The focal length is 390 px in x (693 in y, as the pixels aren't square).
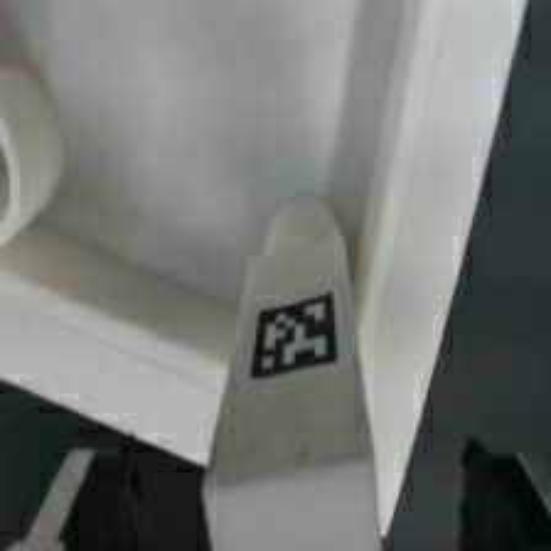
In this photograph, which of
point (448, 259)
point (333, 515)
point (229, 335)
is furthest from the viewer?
point (229, 335)

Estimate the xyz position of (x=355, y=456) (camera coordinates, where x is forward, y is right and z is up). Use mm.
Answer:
(68, 13, -18)

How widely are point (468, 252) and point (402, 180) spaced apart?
0.051 meters

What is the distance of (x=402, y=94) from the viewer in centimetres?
11.8

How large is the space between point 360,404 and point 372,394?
6.6cm

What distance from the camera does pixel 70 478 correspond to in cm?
7.5

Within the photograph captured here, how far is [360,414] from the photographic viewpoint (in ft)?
0.243

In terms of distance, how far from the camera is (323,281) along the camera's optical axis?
0.108 meters

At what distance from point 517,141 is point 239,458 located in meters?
0.128

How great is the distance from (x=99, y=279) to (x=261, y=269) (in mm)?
71

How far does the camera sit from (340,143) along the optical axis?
14.6 cm

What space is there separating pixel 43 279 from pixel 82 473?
84 mm

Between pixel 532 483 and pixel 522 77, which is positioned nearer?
pixel 532 483

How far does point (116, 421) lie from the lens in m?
0.148

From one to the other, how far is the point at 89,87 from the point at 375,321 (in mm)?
116

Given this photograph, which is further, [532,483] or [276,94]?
[276,94]

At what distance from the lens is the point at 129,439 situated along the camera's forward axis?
7.18 inches

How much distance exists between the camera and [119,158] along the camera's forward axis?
0.153m

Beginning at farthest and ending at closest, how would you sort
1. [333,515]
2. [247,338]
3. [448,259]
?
[448,259] → [247,338] → [333,515]

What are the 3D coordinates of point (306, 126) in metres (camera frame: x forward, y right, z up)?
(0.145, 0.010, 0.030)

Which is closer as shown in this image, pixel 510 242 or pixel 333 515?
pixel 333 515

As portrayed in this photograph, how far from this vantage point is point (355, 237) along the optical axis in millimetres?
152

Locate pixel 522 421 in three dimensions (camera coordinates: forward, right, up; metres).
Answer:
(0.170, 0.106, -0.037)
